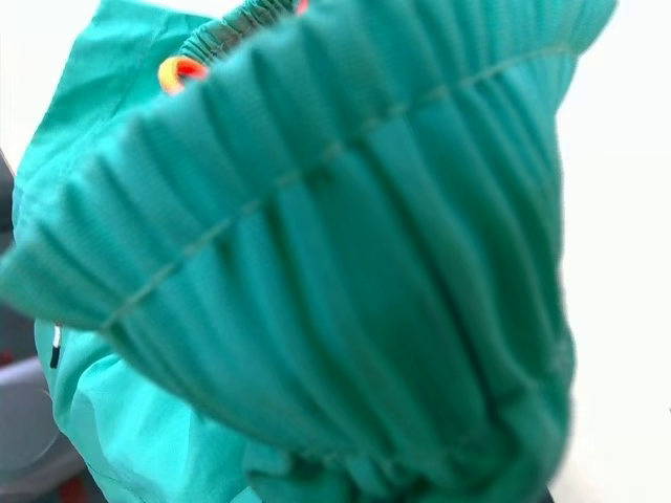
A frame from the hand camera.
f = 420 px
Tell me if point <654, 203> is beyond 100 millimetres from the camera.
yes

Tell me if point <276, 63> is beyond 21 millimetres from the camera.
yes

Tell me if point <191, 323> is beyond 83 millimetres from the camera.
no

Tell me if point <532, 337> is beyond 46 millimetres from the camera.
yes

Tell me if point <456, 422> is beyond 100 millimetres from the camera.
no

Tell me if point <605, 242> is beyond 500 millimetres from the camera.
no

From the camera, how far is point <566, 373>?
62 millimetres

